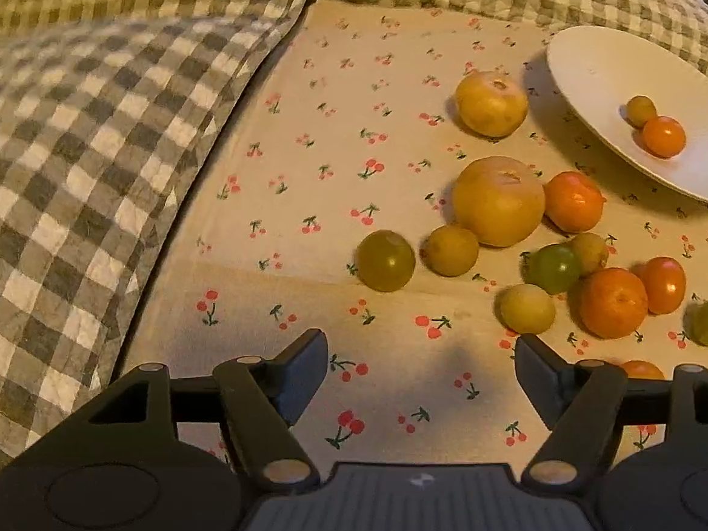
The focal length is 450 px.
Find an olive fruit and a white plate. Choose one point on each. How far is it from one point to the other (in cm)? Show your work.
Olive fruit: pixel (385, 260), depth: about 21.6 cm
White plate: pixel (707, 160), depth: about 32.2 cm
Offset across the image: about 27.0 cm
Depth offset = 32.2 - 21.6 = 10.6 cm
Distance = sqrt(offset across the image^2 + depth offset^2) = sqrt(27.0^2 + 10.6^2) = 29.0 cm
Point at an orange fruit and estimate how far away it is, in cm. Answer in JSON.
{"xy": [664, 136], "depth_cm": 31.0}
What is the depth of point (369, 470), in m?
0.061
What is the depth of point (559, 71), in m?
0.313
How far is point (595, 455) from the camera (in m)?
0.062
